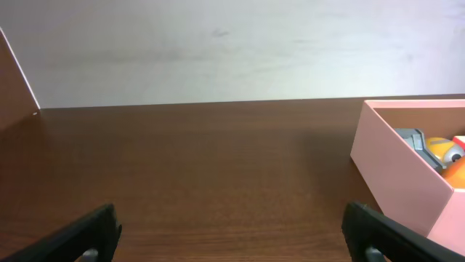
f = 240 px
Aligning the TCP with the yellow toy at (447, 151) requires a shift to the right.
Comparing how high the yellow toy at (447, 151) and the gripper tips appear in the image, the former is higher.
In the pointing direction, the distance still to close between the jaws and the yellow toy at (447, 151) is 19.9 cm.
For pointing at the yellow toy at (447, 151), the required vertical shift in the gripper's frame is down.
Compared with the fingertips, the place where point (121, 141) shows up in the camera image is higher.
